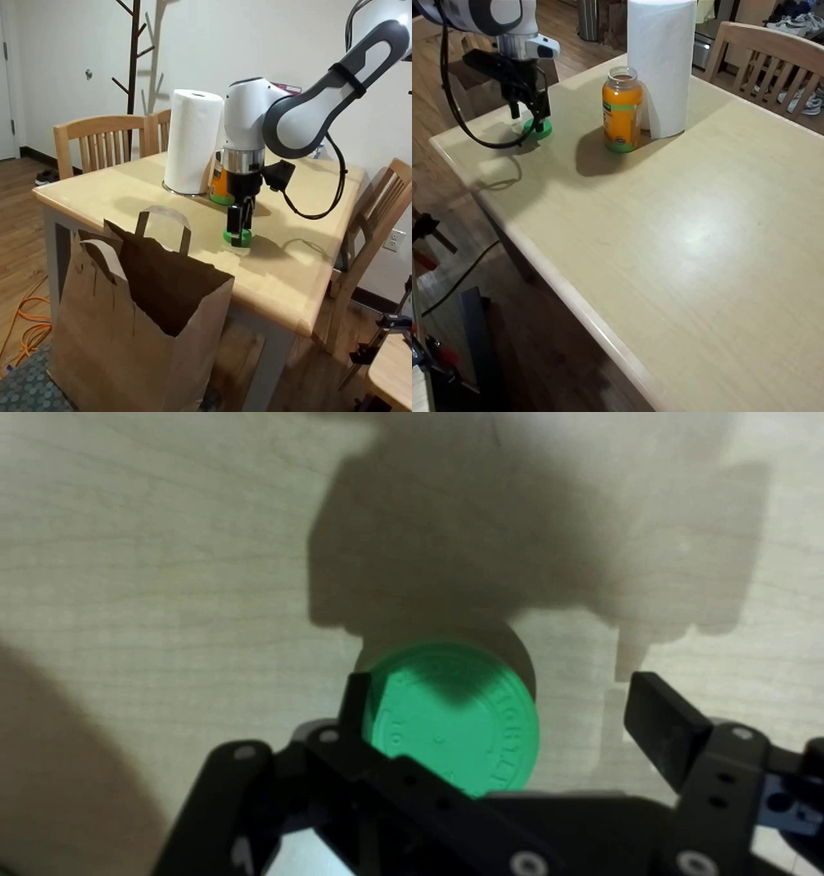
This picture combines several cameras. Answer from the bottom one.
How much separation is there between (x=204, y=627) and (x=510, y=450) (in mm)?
129

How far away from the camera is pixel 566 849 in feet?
0.271

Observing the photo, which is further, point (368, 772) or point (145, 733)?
point (145, 733)

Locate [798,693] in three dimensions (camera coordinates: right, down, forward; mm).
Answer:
(147, 18, 181)

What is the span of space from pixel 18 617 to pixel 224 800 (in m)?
0.145

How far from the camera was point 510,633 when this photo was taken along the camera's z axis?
17.7 centimetres

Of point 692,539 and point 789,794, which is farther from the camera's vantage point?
point 692,539

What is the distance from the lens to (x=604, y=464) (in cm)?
16.7

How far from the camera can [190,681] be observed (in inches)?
7.10

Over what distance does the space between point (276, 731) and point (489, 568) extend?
103 millimetres

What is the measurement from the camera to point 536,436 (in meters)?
0.165

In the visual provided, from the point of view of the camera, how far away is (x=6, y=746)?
18.5cm

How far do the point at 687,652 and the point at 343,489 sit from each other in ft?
0.464

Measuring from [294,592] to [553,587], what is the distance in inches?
3.78

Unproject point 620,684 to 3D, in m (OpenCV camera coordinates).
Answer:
(0.078, 0.015, 0.181)

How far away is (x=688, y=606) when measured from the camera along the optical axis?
0.574 feet

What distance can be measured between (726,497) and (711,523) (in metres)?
0.010

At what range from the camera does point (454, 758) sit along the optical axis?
0.169m

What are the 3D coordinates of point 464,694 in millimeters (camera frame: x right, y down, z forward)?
(17, 17, 165)

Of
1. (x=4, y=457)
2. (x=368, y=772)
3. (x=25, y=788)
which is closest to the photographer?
(x=368, y=772)

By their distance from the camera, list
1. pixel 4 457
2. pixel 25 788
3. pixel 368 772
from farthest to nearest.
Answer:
1. pixel 25 788
2. pixel 4 457
3. pixel 368 772

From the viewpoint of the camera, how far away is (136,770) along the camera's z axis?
18.7 centimetres

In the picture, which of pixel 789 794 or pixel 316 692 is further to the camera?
pixel 316 692
